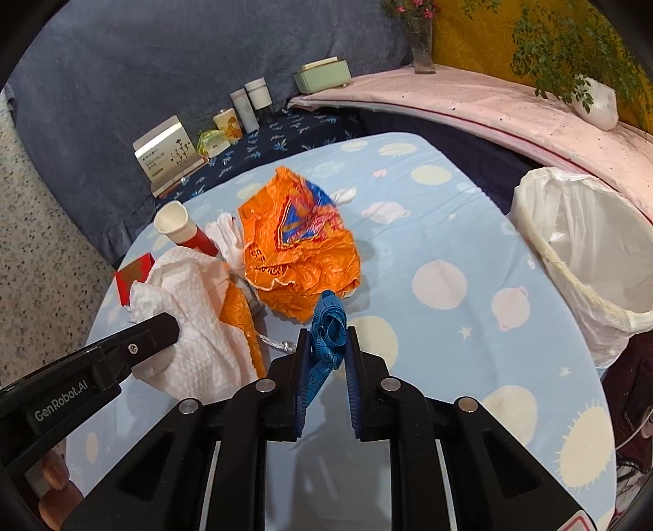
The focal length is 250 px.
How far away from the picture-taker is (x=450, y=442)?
6.1 centimetres

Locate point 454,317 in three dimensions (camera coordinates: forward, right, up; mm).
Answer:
(172, 94, -32)

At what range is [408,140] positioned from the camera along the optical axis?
0.388m

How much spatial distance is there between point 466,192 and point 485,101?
0.384 meters

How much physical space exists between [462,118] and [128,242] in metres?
1.116

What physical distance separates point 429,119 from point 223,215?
44.4cm

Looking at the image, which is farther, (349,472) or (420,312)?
(420,312)

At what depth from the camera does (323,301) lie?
4.86 inches

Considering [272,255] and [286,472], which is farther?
[272,255]

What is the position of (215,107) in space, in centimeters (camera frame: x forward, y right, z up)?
(74.7, -43.4, 64.2)

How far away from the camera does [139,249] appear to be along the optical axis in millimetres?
435

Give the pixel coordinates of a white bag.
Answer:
(588, 244)

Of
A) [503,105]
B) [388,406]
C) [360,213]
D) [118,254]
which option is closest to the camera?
[388,406]

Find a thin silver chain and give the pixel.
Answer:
[280, 346]

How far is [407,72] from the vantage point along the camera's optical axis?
80.8cm

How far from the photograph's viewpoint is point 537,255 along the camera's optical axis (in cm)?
17.5

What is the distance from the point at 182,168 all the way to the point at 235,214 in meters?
0.565

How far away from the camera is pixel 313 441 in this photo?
143mm

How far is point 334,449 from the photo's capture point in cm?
13.6

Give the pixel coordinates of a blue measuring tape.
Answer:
(328, 322)
